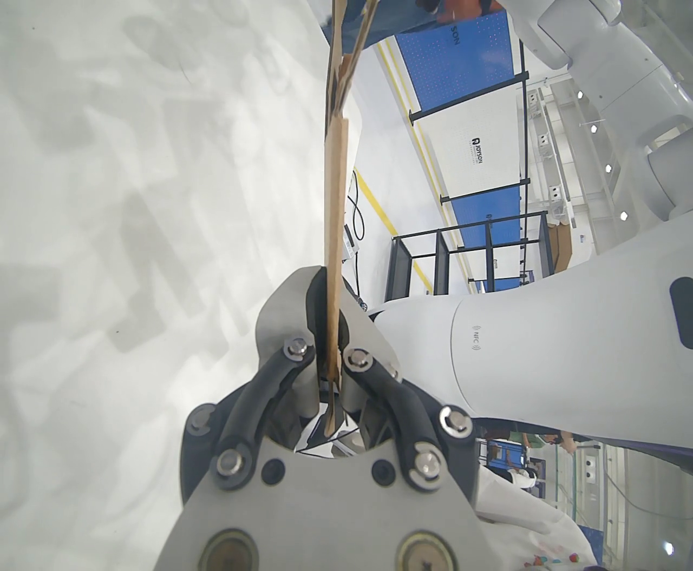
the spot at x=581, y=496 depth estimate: 3270 mm
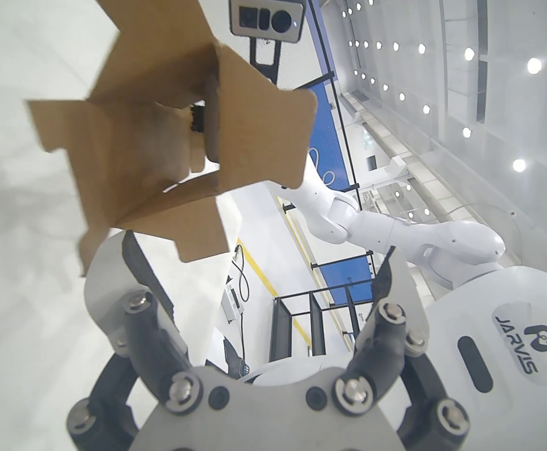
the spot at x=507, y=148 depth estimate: 3428 mm
